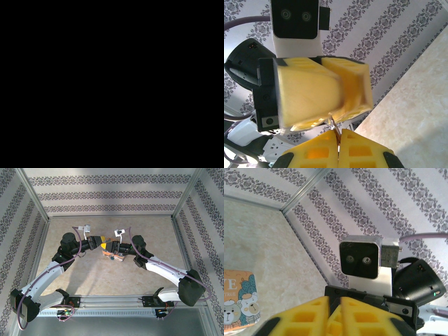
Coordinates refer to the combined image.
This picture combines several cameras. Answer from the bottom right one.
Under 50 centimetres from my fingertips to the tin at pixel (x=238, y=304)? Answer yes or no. Yes.
